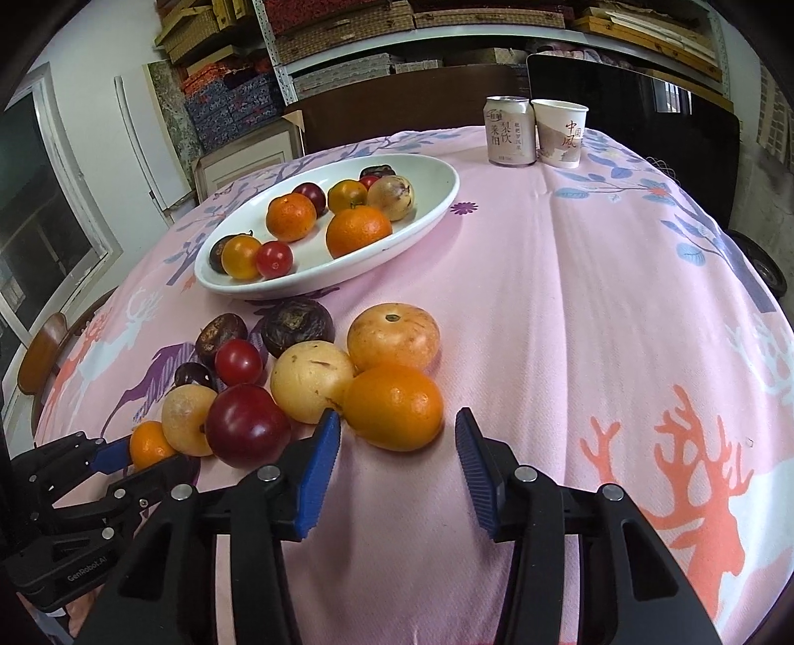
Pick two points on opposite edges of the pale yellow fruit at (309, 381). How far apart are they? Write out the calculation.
Physical size: about 3.9 cm
Edge pixels: (292, 419), (327, 342)
Apparent size = sqrt((327 - 292)^2 + (419 - 342)^2) = 85 px
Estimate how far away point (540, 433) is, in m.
0.11
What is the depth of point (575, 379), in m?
0.13
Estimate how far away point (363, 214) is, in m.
0.18
